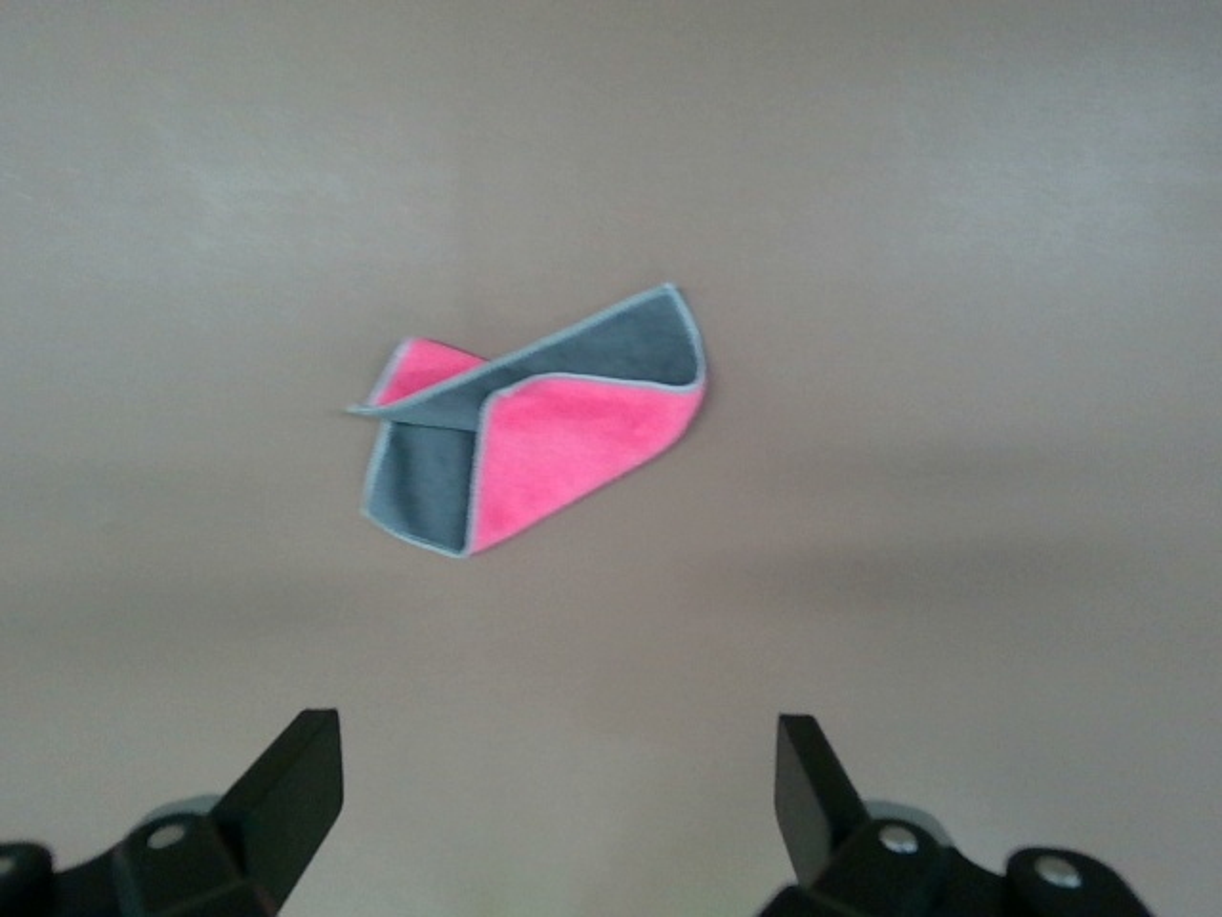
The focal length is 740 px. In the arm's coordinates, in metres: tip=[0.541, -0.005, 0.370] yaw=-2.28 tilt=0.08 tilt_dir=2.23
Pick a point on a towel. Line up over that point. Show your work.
Towel: at (489, 444)
Spot straight below the gripper: (602, 449)
Offset right in the picture ≈ -0.078 m
Offset up in the picture ≈ 0.005 m
Picture right, in the arm's axes = (cos(yaw), sin(yaw)) = (cos(-2.28), sin(-2.28)) = (-0.651, -0.759)
Picture up, in the arm's axes = (-sin(yaw), cos(yaw)) = (0.759, -0.651)
Move = offset right × picture right + offset up × picture up = -0.078 × (-0.651, -0.759) + 0.005 × (0.759, -0.651) = (0.055, 0.056) m
Target = tip + move = (0.541, -0.005) + (0.055, 0.056) = (0.596, 0.051) m
Length of the move = √(0.055² + 0.056²) = 0.078 m
Lined up before moving (within 0.02 m)? 0.078 ≥ 0.02, so no
